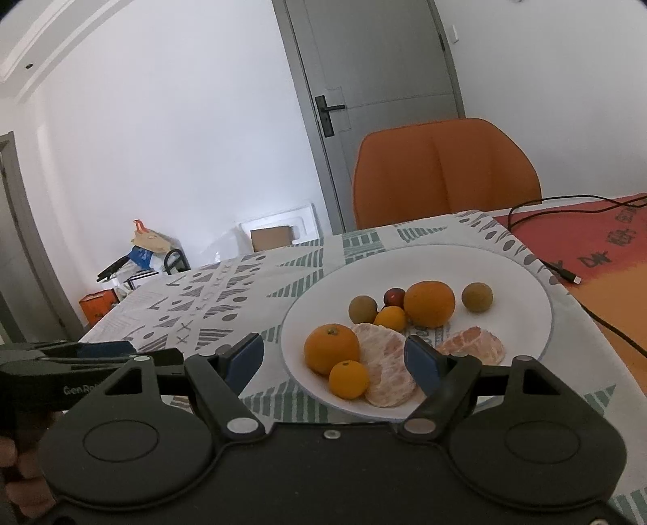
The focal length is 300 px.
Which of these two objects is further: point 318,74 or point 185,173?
point 185,173

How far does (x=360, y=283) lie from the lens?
0.971 feet

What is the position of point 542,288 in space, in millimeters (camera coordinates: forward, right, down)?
(188, 158, 16)

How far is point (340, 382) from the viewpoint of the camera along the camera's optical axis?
0.18 meters

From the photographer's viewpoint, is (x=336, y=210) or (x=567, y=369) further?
(x=336, y=210)

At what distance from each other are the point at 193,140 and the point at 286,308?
5.540 ft

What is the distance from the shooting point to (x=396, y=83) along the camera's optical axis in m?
1.41

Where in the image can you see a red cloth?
(599, 242)

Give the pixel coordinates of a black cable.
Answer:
[566, 275]

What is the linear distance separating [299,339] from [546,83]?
1.09 metres

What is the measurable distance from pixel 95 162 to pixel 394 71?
2117mm

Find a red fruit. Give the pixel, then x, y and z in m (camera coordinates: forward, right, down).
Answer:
(394, 297), at (0.256, 0.054, 0.026)

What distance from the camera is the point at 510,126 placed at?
1.02 m

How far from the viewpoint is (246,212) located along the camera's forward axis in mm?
1764

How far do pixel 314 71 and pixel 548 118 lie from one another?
119.7 cm

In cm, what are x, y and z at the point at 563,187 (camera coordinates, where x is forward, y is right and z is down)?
(79.2, 79.9, -27.6)

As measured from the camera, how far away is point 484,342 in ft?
0.60

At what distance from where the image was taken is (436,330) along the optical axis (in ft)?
0.77

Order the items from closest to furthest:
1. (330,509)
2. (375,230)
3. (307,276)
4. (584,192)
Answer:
1. (330,509)
2. (307,276)
3. (375,230)
4. (584,192)

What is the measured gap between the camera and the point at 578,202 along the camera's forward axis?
421 millimetres

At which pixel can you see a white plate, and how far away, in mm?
(526, 291), 203 mm
